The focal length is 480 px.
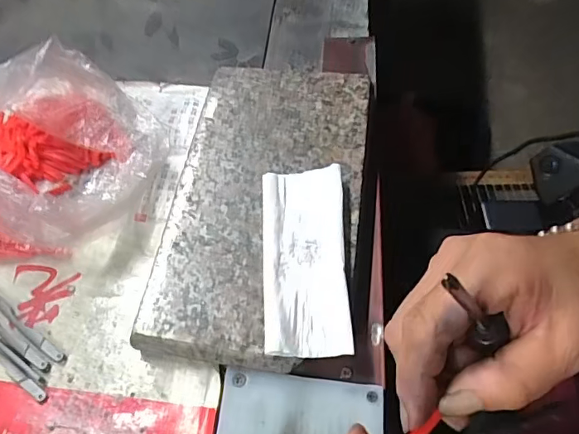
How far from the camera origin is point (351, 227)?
32.4 cm

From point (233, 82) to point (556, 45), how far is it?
1.35 meters

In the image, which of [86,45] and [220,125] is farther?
[86,45]

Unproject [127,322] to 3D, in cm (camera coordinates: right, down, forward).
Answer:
(-10.9, 7.1, 31.9)

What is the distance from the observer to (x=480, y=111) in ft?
4.58

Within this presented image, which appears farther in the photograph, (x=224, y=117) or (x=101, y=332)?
(x=224, y=117)

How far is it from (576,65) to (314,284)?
57.44 inches

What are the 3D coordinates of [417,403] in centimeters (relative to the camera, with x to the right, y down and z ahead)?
(5.1, 7.4, 19.4)

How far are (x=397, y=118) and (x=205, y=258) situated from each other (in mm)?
1131

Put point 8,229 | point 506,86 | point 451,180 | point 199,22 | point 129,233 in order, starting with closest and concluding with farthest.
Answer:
1. point 8,229
2. point 129,233
3. point 199,22
4. point 451,180
5. point 506,86

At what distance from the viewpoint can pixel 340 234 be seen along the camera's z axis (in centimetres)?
31.3

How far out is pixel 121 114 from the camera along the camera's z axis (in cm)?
37.7

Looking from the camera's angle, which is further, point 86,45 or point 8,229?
point 86,45

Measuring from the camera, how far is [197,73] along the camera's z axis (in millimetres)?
457

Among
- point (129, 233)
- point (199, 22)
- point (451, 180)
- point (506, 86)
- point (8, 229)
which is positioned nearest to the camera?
point (8, 229)

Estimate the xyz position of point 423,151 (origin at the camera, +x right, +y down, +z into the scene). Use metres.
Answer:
(0.403, -0.199, 1.472)

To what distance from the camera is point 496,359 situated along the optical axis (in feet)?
0.66

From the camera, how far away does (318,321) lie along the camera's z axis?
286 mm

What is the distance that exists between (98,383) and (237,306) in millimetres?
101

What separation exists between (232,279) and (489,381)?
163 millimetres

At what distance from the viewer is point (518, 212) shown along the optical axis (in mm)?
717

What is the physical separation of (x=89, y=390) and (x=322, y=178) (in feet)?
0.67

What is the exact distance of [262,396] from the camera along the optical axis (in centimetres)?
28.5
